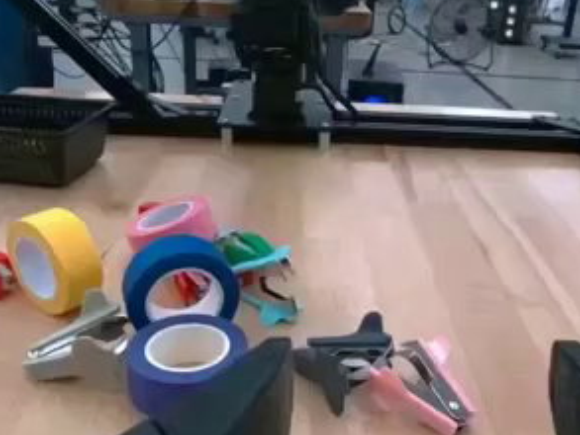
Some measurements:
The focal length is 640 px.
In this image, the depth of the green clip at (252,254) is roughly 45.6 centimetres.
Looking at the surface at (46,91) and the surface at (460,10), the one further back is the surface at (460,10).
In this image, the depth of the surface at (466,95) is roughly 366.6 centimetres.
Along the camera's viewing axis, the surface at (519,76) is 433.4 centimetres out.
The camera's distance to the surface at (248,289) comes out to 43.9 centimetres.
